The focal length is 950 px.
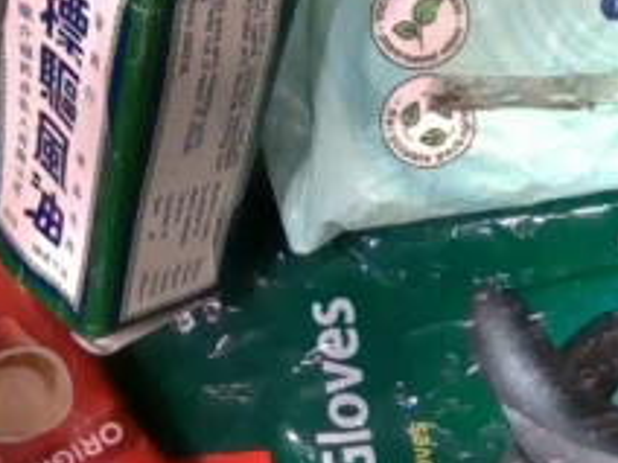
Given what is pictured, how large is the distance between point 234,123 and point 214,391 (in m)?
0.063

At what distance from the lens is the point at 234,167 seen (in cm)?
14.2

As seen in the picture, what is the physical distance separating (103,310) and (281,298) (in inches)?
1.46

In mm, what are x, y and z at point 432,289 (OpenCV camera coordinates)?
(22, 10, 170)

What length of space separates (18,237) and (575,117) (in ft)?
0.289

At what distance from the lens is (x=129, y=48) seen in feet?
0.378

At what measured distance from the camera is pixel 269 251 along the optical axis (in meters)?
0.171

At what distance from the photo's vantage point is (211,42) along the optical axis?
0.122m

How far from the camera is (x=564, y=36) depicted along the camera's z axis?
137 mm

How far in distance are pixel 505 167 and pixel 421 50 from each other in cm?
2.3

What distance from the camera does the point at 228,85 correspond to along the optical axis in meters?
0.129

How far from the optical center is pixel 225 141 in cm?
13.6

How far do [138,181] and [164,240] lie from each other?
0.015m

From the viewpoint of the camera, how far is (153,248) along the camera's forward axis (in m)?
0.143

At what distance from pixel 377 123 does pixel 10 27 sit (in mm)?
53

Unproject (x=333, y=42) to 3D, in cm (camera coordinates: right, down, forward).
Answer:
(0.4, -2.8, 14.0)

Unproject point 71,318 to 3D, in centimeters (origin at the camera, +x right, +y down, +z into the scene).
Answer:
(-3.5, 1.3, 15.1)

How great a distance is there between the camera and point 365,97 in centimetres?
14.3
